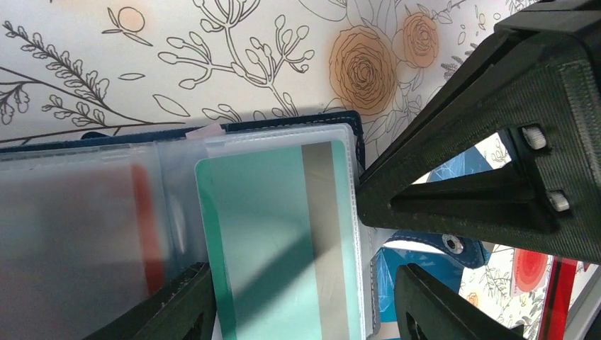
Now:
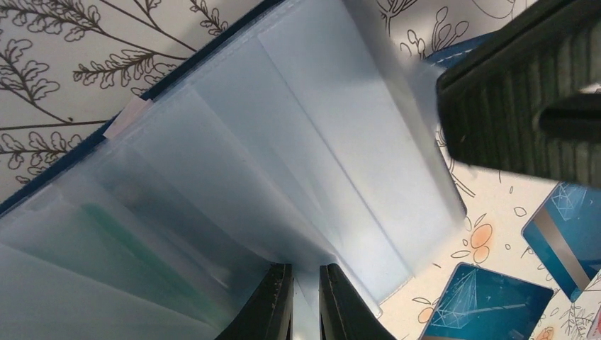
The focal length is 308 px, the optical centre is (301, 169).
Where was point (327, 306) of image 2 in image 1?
on the gripper
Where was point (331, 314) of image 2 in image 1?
on the gripper
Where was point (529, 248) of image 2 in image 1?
hidden
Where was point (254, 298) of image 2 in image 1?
on the gripper
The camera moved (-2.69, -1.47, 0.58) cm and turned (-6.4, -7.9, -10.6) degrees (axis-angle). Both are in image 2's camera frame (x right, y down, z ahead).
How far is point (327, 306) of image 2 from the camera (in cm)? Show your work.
Same point in image 1: it moves with the camera, so can't triangulate
Estimated depth ≈ 7.2 cm
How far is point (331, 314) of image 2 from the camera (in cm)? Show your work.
Same point in image 1: it moves with the camera, so can't triangulate
Estimated depth ≈ 6.8 cm
